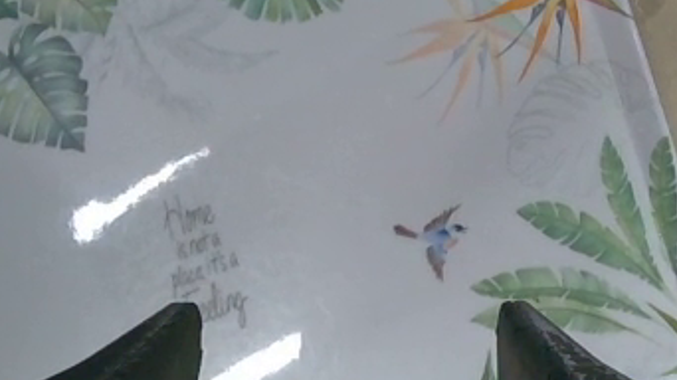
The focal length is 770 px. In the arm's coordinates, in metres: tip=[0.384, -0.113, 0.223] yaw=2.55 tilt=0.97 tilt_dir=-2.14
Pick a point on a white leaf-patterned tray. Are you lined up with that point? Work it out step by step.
White leaf-patterned tray: at (341, 105)
Going straight down, the gripper lands at: (380, 307)
Offset right in the picture ≈ -0.018 m
Offset up in the picture ≈ 0.091 m
Picture right, in the arm's axes = (cos(yaw), sin(yaw)) = (cos(2.55), sin(2.55)) = (-0.830, 0.558)
Picture up, in the arm's axes = (-sin(yaw), cos(yaw)) = (-0.558, -0.830)
Move = offset right × picture right + offset up × picture up = -0.018 × (-0.830, 0.558) + 0.091 × (-0.558, -0.830) = (-0.036, -0.086) m
New position = tip + move = (0.384, -0.113) + (-0.036, -0.086) = (0.348, -0.199) m
Distance to move = √((-0.036)² + (-0.086)²) = 0.093 m
Lined up (within 0.02 m)? 0.093 ≥ 0.02, so no
